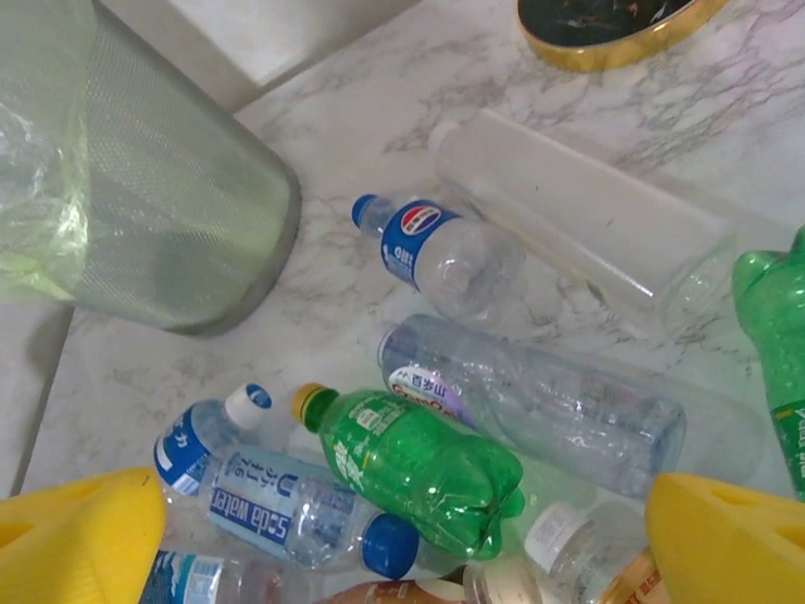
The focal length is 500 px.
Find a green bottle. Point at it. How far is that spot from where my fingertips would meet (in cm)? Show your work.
Where the fingertips would meet: pixel (405, 497), depth ≈ 9.3 cm
Green bottle: pixel (416, 464), depth ≈ 25.7 cm
Ahead = object depth - fingertip depth = 25.7 - 9.3 = 16.4 cm
Right of the fingertips ≈ 0.7 cm
Down from the fingertips ≈ 4.6 cm
Total distance = sqrt(ahead^2 + right^2 + down^2) = sqrt(16.4^2 + 0.7^2 + 4.6^2) = 17.0 cm
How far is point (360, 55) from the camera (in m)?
0.51
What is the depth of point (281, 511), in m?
0.29
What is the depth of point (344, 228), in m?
0.44
